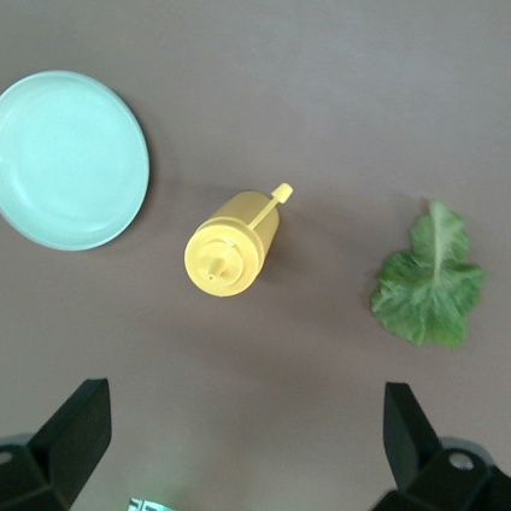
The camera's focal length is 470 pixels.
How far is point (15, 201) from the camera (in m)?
0.544
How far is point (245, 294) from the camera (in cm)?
55.3
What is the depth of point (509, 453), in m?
0.559
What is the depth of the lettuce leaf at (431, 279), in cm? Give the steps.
Real size ≈ 15.1 cm
Edges: (406, 339), (459, 216)
Size in pixels = √((459 − 406)² + (339 − 216)²) = 134 px
Distance from the camera = focal length × real size / size in pixels = 470 × 15.1 / 134 = 53.0 cm
